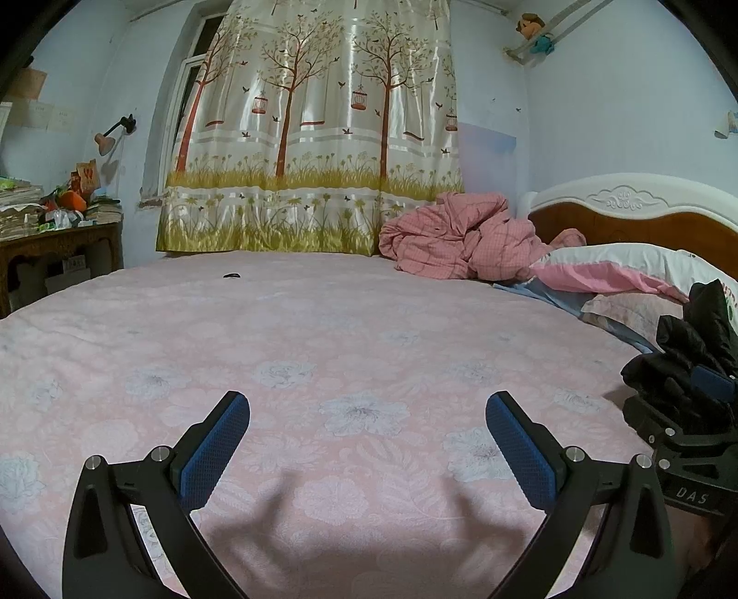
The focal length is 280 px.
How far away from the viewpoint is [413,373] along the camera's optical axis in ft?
1.117

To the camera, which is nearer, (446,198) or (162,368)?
(162,368)

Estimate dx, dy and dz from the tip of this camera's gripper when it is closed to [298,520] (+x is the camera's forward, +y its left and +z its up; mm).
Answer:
(5, 43, -94)

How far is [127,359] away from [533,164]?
194.0 centimetres

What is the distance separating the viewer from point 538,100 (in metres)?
1.141

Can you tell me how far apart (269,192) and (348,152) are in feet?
1.419

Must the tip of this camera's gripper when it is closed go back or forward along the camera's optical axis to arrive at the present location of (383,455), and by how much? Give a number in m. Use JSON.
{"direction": "forward", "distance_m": 0.072}

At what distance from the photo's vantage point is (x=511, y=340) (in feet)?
1.511

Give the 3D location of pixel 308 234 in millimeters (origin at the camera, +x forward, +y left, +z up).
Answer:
(1341, 295, 375)

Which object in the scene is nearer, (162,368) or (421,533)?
(421,533)

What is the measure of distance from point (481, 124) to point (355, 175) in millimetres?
848

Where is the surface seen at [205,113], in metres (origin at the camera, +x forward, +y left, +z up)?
(0.973, 0.810, 0.980)

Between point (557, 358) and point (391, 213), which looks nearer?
point (557, 358)

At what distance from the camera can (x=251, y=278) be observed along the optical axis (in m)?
0.801

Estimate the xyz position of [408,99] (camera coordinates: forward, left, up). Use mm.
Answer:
(1176, -213, 1114)

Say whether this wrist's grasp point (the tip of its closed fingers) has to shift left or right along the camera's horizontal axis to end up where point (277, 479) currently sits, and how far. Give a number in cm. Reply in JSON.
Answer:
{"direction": "left", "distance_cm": 6.3}

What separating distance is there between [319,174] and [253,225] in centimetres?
40.2

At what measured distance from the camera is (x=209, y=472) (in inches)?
2.74

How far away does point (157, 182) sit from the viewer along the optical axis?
1236 millimetres

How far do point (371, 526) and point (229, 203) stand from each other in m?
1.409

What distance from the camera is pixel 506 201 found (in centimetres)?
103.6

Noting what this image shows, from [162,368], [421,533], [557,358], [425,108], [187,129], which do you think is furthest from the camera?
[425,108]

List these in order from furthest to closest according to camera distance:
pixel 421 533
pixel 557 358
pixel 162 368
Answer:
pixel 557 358, pixel 162 368, pixel 421 533

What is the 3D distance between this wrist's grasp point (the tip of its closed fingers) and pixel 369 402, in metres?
0.157

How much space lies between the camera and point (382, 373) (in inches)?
13.30

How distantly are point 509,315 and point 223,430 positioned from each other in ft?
2.140

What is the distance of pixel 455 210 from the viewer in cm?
108.0
